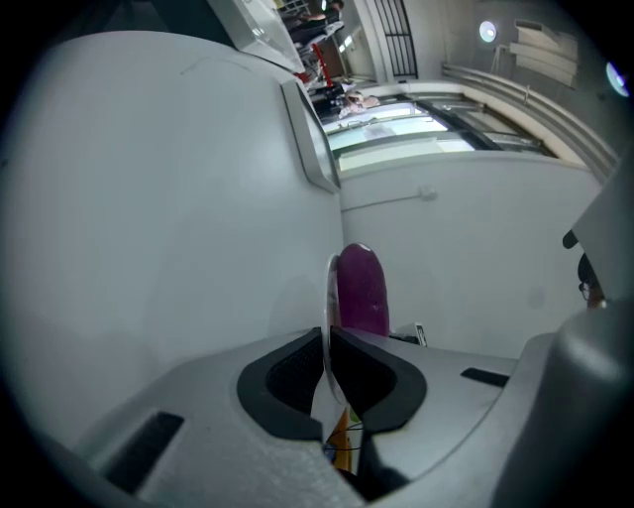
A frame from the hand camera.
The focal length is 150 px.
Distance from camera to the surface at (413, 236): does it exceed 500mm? Yes
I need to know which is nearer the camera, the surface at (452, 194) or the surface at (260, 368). The surface at (260, 368) is closer.
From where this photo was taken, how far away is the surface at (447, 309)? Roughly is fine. 500mm.
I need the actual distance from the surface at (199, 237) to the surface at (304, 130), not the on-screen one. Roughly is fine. roughly 290mm
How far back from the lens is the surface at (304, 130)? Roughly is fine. Estimated at 247mm.
